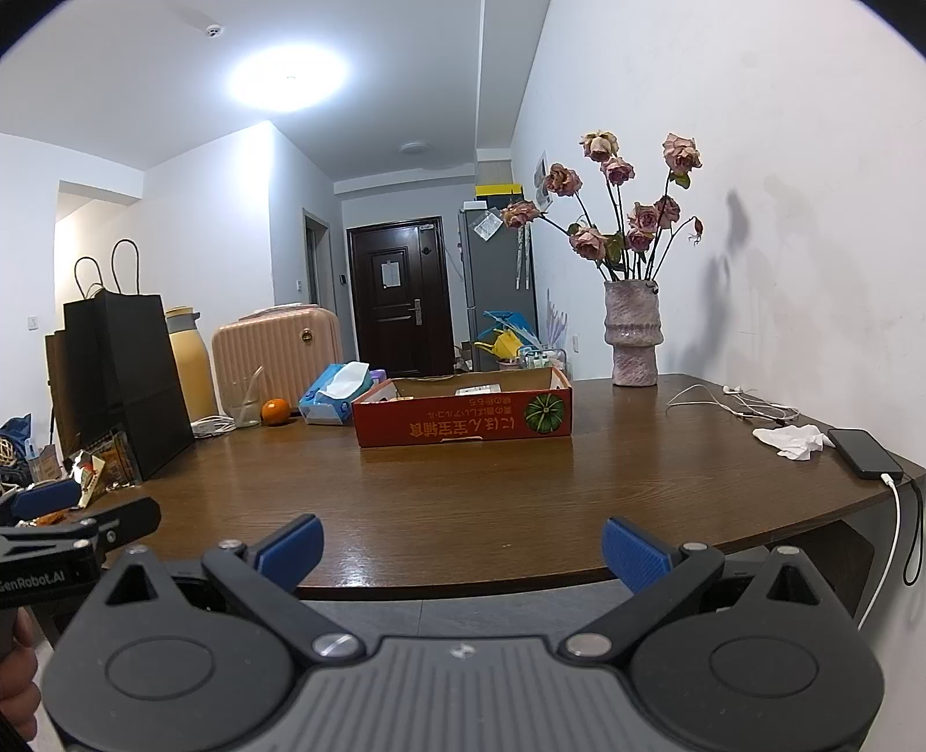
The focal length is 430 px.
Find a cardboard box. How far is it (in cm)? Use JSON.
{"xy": [532, 405], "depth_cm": 61.0}
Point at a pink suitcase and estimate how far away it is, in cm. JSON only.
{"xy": [294, 341], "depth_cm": 89.9}
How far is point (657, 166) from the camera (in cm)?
97.3
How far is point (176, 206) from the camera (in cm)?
267.5
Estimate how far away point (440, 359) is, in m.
5.23
